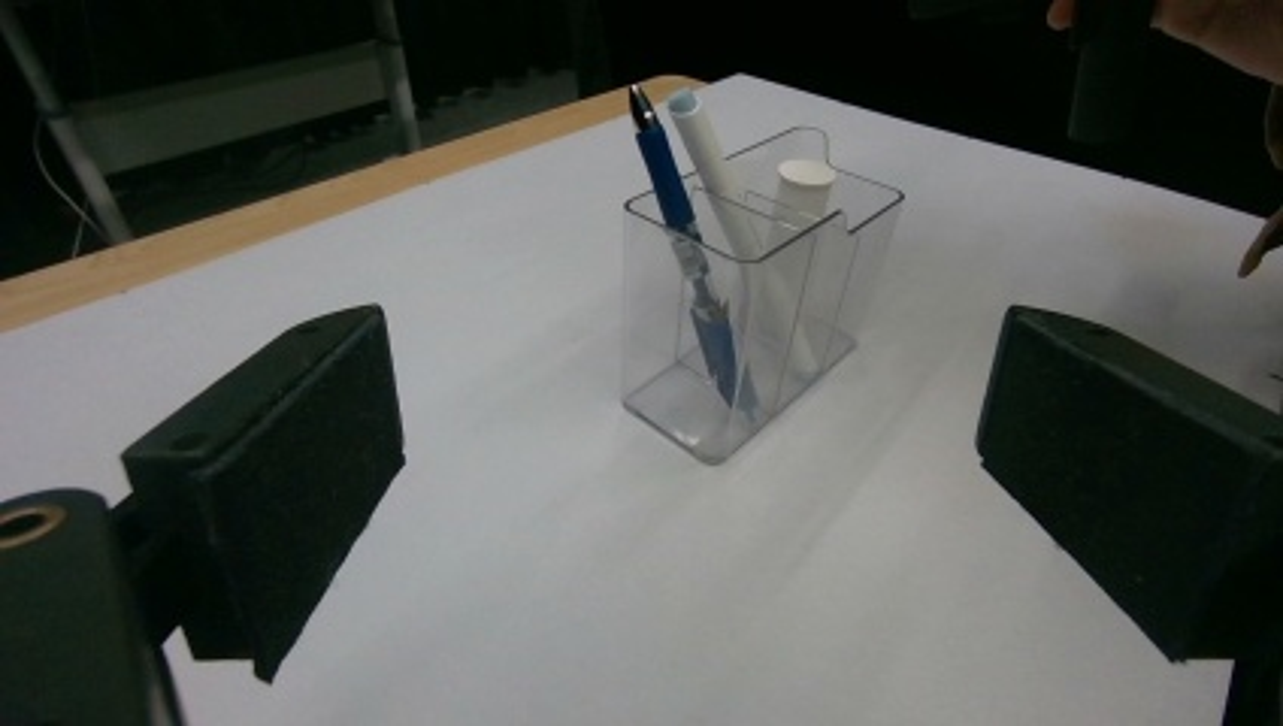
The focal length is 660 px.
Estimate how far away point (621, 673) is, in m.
0.22
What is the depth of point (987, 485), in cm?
28.0
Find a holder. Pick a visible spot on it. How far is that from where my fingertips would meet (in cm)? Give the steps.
Where the fingertips would meet: at (700, 375), depth ≈ 11.2 cm
Holder: at (724, 361), depth ≈ 25.1 cm
Forward = object depth - fingertip depth = 25.1 - 11.2 = 13.9 cm
Right of the fingertips ≈ 2.2 cm
Down from the fingertips ≈ -0.3 cm
Distance = √(forward² + right² + down²) = √(13.9² + 2.2² + (-0.3)²) = 14.1 cm
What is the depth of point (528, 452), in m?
0.29
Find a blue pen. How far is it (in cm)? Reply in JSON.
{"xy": [709, 319], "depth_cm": 24.3}
